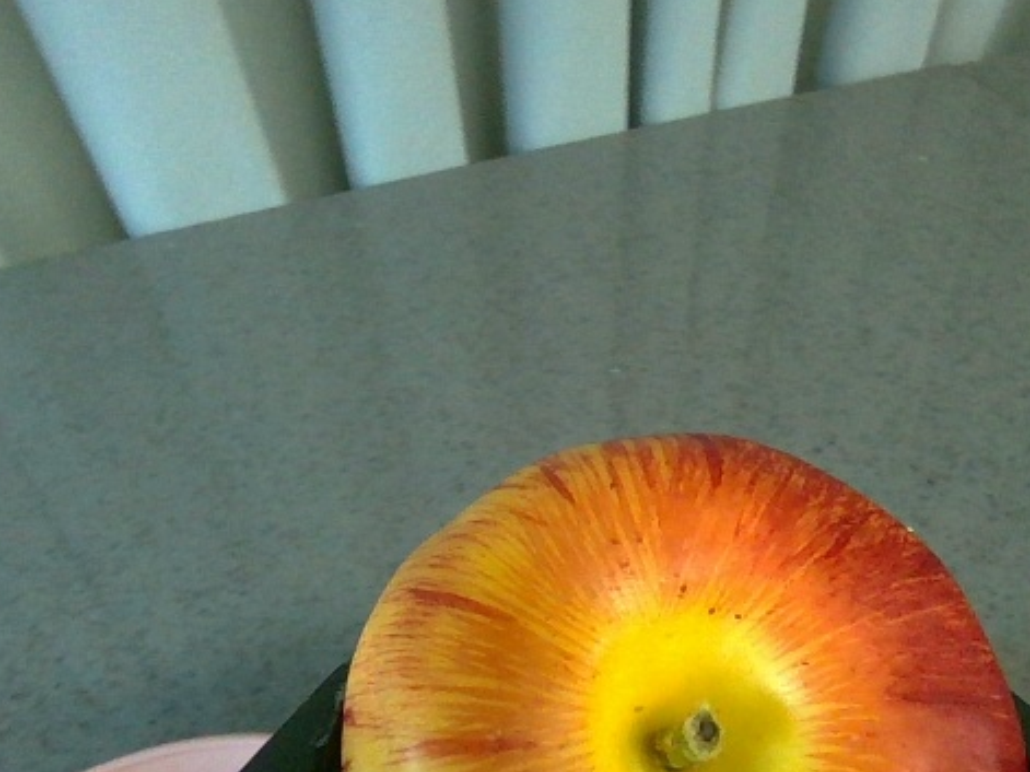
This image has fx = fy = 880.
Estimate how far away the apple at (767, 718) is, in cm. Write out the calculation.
Actual span: about 6.0 cm
Edge pixels: (344, 718), (1015, 718)
Apparent span = 1015 - 344 = 671 px
Distance from the camera = focal length * actual span / apparent span = 880 * 6.0 / 671 = 7.9 cm
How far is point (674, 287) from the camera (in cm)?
44.7
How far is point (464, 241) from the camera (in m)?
0.479
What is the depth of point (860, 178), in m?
0.522
